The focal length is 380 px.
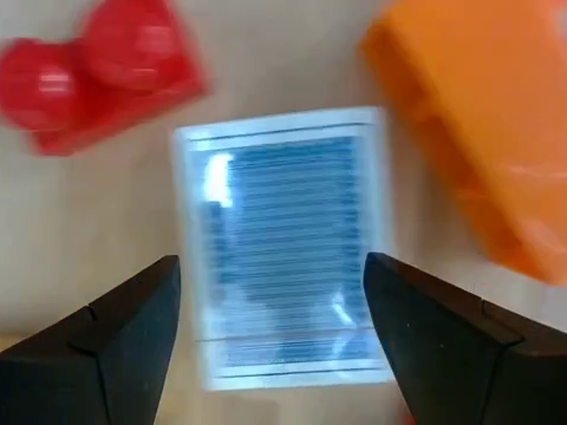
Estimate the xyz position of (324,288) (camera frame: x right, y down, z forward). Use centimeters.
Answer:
(1.3, 2.5, 12.9)

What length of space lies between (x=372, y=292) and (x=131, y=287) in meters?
0.06

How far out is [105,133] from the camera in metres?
0.13

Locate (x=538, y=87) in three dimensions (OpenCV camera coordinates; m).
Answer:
(0.069, -0.034, 0.111)

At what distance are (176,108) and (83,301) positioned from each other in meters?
0.08

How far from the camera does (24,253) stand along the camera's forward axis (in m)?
0.14

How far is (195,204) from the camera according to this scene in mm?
125

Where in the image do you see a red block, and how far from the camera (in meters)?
[95,83], 0.111 meters

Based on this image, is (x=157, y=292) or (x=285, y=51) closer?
(x=157, y=292)

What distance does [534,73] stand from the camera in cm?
11.1

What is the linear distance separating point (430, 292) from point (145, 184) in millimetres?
105

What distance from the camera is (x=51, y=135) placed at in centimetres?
11.6

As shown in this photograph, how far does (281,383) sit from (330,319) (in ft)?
0.09

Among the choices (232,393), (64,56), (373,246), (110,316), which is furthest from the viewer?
(232,393)

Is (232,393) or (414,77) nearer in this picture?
(414,77)

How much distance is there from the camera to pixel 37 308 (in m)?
0.14

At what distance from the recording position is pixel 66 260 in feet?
0.47

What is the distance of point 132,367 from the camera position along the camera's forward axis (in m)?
0.07

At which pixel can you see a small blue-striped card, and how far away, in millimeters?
[282,241], 127 millimeters

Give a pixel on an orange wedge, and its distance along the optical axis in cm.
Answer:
(495,142), 11.2 cm
